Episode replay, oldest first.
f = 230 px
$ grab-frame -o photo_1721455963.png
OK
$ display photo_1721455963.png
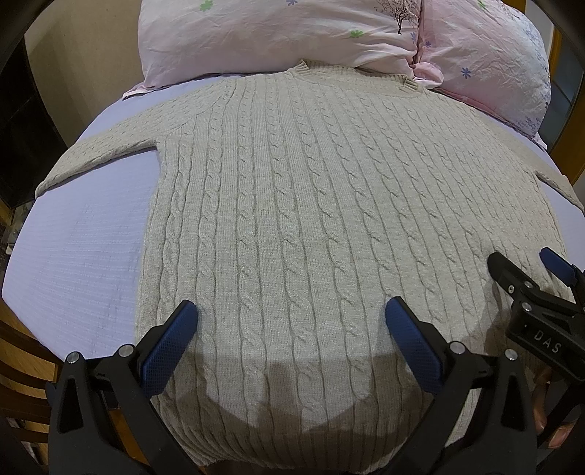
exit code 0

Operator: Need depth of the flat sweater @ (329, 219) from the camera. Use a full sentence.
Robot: The camera is separated from the flat sweater @ (329, 219) by 137mm.
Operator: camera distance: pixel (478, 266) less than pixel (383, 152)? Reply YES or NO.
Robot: YES
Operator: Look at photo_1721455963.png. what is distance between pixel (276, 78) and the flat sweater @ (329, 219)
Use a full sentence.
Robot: The distance of pixel (276, 78) from the flat sweater @ (329, 219) is about 257mm.
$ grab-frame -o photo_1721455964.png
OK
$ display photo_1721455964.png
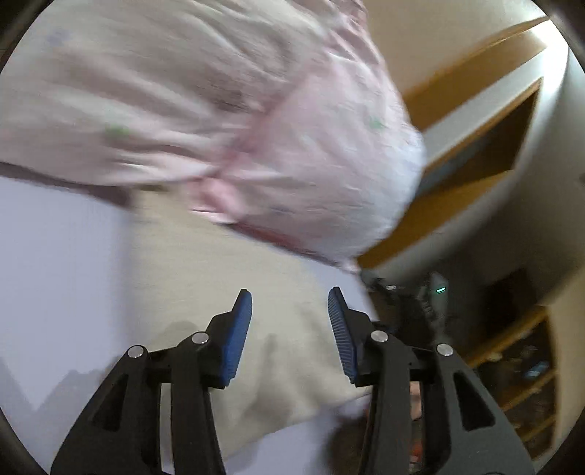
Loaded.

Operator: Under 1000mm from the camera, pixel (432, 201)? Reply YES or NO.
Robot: NO
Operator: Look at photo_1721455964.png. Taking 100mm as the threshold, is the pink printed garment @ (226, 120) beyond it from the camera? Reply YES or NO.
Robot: YES
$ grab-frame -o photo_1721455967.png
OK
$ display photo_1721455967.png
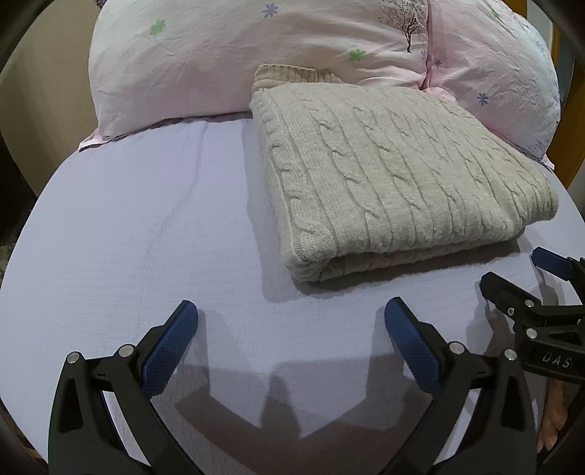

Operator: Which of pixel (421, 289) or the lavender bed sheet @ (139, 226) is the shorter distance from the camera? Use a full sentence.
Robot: Of pixel (421, 289) and the lavender bed sheet @ (139, 226), the camera is closer to pixel (421, 289).
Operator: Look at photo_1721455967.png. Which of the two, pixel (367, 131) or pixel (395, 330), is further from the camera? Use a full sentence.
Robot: Between pixel (367, 131) and pixel (395, 330), the more distant from the lens is pixel (367, 131).
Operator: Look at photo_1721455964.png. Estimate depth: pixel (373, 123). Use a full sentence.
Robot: Measured from the camera, pixel (373, 123) is 279mm away.
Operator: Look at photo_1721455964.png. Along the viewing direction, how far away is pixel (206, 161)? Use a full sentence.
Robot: Measured from the camera, pixel (206, 161) is 228mm away.
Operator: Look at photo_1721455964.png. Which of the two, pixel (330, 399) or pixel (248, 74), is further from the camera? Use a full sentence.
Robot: For pixel (330, 399) versus pixel (248, 74), the deeper object is pixel (330, 399).
